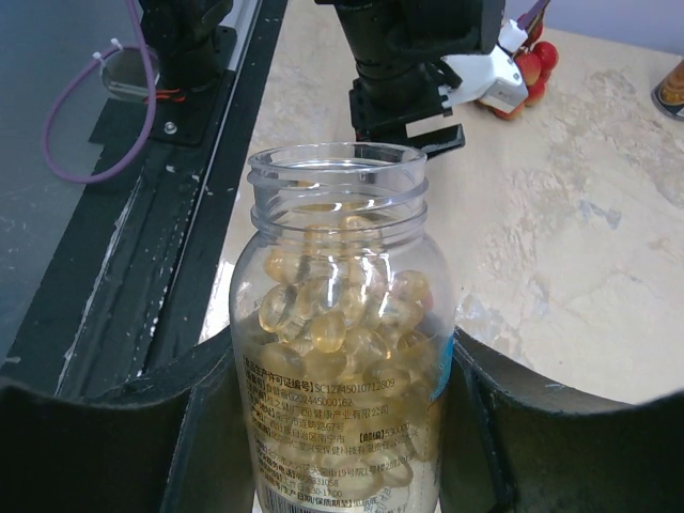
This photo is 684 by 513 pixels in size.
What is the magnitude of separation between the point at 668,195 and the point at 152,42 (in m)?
0.649

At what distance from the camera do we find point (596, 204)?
525mm

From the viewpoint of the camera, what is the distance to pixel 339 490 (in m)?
0.083

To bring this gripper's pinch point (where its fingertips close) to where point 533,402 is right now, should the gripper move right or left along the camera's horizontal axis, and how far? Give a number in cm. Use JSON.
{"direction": "right", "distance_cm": 3.1}

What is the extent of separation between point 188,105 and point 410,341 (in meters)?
0.499

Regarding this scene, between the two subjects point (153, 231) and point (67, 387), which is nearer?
point (67, 387)

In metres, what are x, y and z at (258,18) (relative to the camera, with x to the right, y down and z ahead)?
(-0.129, -0.342, 0.583)

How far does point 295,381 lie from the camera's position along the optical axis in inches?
2.94

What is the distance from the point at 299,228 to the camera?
0.235 feet

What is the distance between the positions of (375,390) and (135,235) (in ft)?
1.343

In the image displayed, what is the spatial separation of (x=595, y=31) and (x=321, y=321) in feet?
2.739

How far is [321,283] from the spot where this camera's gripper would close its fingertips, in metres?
0.078

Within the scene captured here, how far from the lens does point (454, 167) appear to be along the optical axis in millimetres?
517

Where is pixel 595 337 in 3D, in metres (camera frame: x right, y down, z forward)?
(0.262, 0.079, 0.446)

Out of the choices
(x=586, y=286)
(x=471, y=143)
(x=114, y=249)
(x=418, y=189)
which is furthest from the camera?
(x=471, y=143)

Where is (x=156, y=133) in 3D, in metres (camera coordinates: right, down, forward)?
(-0.216, -0.145, 0.466)

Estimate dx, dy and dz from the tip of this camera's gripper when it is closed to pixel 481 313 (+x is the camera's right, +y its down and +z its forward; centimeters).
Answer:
(13.8, 3.5, 29.0)

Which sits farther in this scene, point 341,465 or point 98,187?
point 98,187

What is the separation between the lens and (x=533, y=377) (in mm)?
85

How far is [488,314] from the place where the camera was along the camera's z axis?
0.440m

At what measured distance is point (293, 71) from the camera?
54.8cm

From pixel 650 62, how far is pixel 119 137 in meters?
0.786

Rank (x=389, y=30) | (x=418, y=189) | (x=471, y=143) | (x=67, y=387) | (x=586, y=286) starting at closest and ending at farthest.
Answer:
(x=418, y=189) < (x=389, y=30) < (x=67, y=387) < (x=586, y=286) < (x=471, y=143)

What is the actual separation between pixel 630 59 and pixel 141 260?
0.768 metres

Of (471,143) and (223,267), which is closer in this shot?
(223,267)

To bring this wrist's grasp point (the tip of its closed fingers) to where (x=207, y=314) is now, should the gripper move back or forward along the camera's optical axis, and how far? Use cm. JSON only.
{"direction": "forward", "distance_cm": 25.2}

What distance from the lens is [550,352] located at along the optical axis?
432 mm
